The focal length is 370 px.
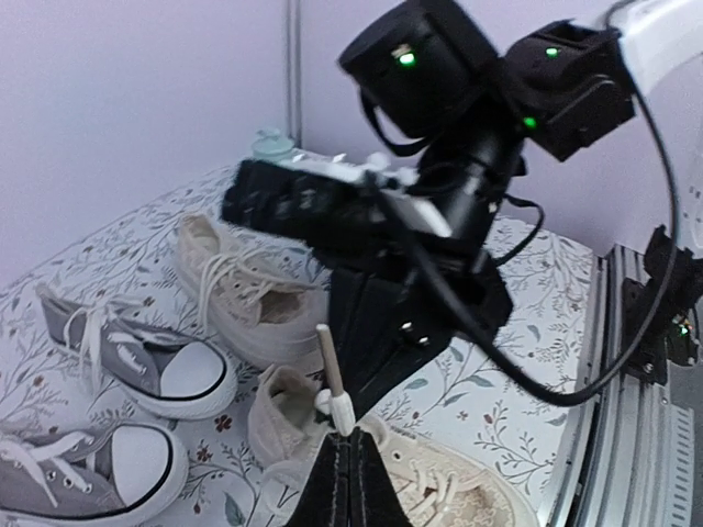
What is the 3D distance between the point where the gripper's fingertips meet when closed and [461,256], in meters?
0.097

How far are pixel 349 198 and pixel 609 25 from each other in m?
0.208

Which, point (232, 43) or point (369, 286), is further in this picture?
point (232, 43)

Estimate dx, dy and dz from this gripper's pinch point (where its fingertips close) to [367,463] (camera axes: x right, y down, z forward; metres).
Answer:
(0.004, -0.005, -0.018)

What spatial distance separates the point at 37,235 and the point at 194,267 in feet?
1.053

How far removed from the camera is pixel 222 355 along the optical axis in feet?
1.066

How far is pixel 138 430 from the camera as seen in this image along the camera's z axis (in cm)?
24.6

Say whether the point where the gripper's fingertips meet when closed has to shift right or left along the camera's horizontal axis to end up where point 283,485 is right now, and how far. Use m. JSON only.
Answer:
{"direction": "left", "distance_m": 0.052}

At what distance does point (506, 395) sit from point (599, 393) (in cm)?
13.2

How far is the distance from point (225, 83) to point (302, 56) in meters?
0.202

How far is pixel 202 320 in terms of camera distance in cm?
35.9

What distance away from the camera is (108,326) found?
0.302 meters

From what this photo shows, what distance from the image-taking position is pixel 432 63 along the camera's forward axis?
162 millimetres

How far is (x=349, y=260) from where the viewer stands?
7.34 inches

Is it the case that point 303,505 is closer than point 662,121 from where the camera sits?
Yes

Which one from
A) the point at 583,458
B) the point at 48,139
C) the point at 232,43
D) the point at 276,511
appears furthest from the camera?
the point at 232,43

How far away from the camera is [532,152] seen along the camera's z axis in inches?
23.28

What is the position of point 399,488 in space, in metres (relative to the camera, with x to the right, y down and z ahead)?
(0.033, 0.150, 0.212)

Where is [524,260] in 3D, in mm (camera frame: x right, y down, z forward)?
(261, 4, 514)

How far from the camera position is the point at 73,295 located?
16.25 inches

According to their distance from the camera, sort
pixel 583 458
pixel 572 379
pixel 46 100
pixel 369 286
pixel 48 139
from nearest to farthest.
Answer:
pixel 369 286 < pixel 583 458 < pixel 572 379 < pixel 46 100 < pixel 48 139

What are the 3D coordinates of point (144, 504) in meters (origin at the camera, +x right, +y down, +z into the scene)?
(-0.147, 0.178, 0.202)

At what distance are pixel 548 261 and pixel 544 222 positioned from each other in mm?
159

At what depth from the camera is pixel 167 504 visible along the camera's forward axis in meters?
0.217

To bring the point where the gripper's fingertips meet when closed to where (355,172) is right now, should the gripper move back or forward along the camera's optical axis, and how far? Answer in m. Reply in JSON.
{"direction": "forward", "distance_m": 0.036}

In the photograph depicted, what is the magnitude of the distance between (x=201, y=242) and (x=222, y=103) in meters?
0.393

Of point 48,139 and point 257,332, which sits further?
point 48,139
